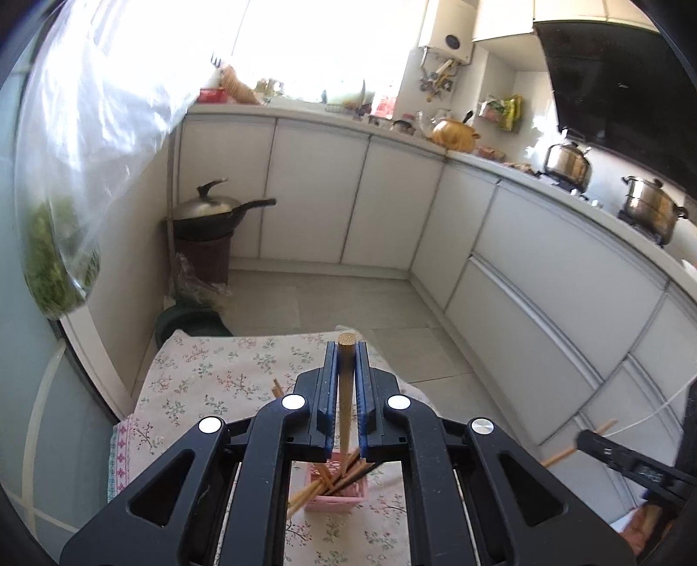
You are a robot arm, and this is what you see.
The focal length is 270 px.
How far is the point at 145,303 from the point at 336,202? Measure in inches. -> 34.9 inches
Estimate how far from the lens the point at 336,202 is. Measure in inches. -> 45.8 inches
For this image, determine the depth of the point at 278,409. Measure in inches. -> 2.9 inches
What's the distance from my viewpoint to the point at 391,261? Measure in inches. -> 56.2 inches
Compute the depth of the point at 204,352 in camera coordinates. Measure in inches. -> 19.3 inches
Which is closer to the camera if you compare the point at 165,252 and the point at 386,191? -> The point at 165,252
